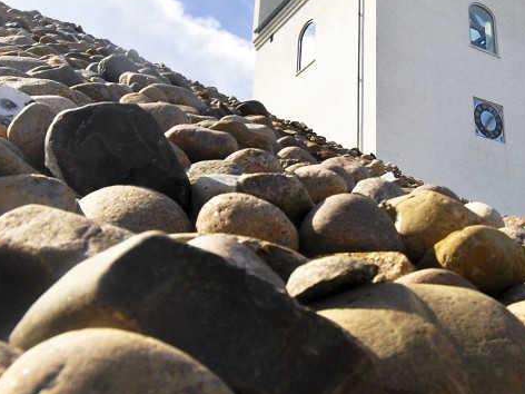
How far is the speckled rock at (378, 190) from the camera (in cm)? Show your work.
Edge pixels: (353, 193), (399, 183)
Physical size ≈ 26.3 cm
Size in pixels = sqrt((399 - 353)^2 + (193 - 183)^2) = 47 px
Focal length ≈ 720 px
Depth = focal length * physical size / size in pixels = 720 * 26.3 / 47 = 402.9 cm
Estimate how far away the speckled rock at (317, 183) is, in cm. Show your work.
Edge pixels: (290, 174), (345, 174)
Physical size ≈ 28.0 cm
Size in pixels = 345 - 290 = 55 px
Depth = focal length * physical size / size in pixels = 720 * 28.0 / 55 = 366.5 cm
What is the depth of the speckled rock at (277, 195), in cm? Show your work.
Edge pixels: (240, 175), (307, 214)
Physical size ≈ 33.2 cm
Size in pixels = sqrt((307 - 240)^2 + (214 - 175)^2) = 78 px
Depth = focal length * physical size / size in pixels = 720 * 33.2 / 78 = 306.5 cm
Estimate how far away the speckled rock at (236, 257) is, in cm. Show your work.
Edge pixels: (189, 239), (285, 288)
Physical size ≈ 29.2 cm
Size in pixels = sqrt((285 - 189)^2 + (288 - 239)^2) = 108 px
Depth = focal length * physical size / size in pixels = 720 * 29.2 / 108 = 194.7 cm
